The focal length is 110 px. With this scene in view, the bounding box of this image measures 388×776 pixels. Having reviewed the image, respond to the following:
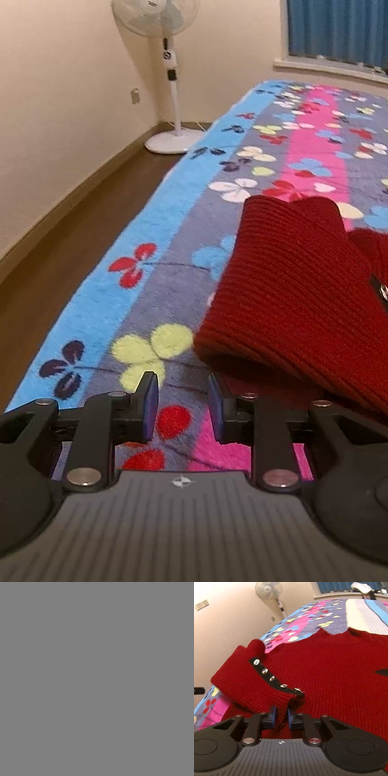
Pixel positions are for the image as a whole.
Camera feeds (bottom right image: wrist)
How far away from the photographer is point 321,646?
0.27 m

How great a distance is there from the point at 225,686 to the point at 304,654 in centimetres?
19.7

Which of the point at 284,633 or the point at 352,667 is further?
the point at 284,633

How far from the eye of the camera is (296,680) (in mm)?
212

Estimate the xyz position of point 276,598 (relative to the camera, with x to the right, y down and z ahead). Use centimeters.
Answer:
(-20.3, -131.7, 146.0)

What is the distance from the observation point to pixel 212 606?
850 mm

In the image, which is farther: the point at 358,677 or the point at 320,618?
the point at 320,618

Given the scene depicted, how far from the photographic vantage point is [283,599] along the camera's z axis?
1608mm

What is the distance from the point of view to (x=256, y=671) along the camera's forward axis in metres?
0.24

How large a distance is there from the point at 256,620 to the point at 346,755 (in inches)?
71.00

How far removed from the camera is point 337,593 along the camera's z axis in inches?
51.46

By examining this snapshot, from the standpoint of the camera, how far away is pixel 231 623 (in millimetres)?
1137

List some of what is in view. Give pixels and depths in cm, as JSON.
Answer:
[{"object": "red knit sweater", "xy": [335, 671], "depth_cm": 19.5}]

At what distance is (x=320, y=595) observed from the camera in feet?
4.67

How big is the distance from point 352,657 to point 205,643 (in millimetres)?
1290

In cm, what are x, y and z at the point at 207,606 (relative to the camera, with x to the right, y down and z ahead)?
(-91.9, -85.0, 78.7)

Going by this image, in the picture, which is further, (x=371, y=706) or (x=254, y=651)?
(x=254, y=651)

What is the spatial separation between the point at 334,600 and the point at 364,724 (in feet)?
4.35
